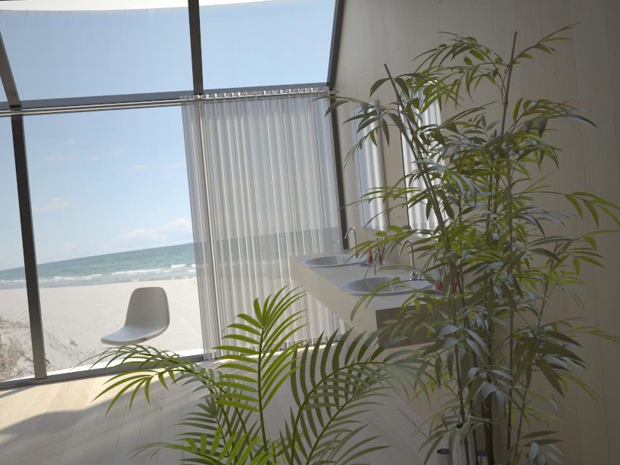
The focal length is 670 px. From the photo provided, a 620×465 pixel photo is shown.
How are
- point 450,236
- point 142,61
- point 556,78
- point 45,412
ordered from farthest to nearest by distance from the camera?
point 142,61 > point 45,412 > point 556,78 > point 450,236

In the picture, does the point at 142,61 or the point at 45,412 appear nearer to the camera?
the point at 45,412

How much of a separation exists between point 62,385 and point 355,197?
2616 millimetres

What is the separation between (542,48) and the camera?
189cm

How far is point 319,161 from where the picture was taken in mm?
5457

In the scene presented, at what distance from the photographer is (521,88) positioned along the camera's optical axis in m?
2.54

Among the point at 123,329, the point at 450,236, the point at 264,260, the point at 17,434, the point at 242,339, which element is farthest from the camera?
the point at 264,260

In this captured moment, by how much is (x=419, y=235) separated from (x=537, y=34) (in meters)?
1.70

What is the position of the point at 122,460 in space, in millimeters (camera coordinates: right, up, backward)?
(-976, -1182, -3608)

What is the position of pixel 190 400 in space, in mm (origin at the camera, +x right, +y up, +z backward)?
(-781, -1091, -4495)

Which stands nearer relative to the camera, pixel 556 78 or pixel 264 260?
pixel 556 78

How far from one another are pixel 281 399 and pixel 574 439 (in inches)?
85.9

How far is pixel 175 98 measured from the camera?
17.3 feet

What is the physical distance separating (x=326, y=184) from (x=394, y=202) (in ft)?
4.12

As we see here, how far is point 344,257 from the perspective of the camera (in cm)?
490

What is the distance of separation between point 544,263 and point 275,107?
326 centimetres

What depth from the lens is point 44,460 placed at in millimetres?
3725

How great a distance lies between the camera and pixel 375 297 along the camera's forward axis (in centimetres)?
328

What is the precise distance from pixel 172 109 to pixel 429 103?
14221mm

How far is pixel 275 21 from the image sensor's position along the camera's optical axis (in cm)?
1520

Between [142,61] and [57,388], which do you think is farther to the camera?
[142,61]

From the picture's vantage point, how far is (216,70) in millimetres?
15257

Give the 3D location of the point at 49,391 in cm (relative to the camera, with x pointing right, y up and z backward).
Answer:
(-189, -115, -500)
